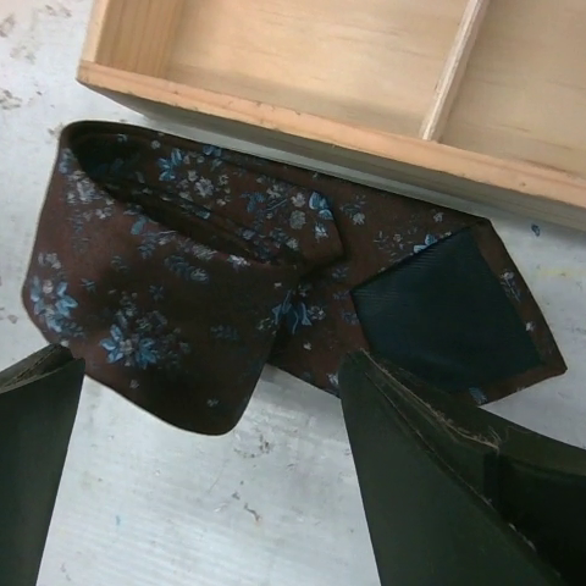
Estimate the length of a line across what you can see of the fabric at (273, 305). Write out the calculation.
Real span ≈ 17.1 cm
Edges: (35, 246), (548, 375)
Span in the image = √((548 - 35)² + (375 - 246)²) = 529 px
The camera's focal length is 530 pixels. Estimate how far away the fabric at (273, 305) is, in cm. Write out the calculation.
Depth = focal length · real span / span in the image = 530 · 17.1 / 529 = 17.1 cm
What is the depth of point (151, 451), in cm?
22.8
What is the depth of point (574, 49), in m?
0.165
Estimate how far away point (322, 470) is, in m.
0.203
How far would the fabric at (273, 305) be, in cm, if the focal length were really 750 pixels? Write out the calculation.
Depth = focal length · real span / span in the image = 750 · 17.1 / 529 = 24.2 cm
